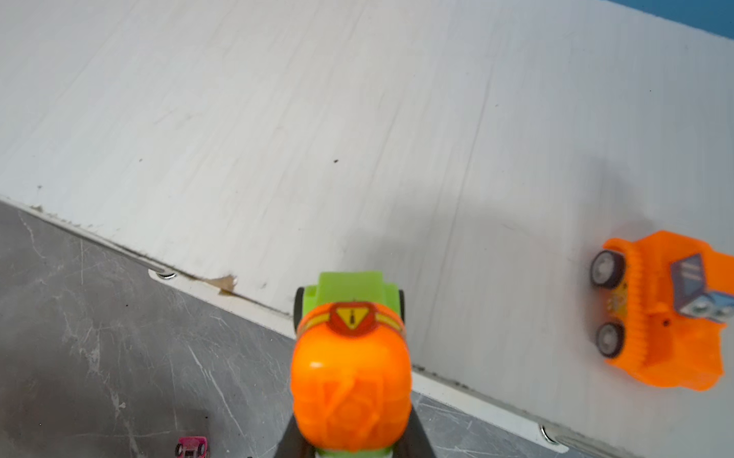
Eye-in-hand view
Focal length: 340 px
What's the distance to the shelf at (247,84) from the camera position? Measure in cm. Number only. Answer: 15
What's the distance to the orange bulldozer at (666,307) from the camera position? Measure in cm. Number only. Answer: 11
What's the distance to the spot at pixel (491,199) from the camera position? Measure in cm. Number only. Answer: 14
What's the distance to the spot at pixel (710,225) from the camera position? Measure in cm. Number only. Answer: 14
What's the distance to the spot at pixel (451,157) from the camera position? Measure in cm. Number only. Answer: 14
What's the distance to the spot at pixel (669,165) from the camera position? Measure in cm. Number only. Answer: 15
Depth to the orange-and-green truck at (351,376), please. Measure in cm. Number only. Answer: 7
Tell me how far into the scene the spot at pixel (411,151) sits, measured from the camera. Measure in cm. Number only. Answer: 14
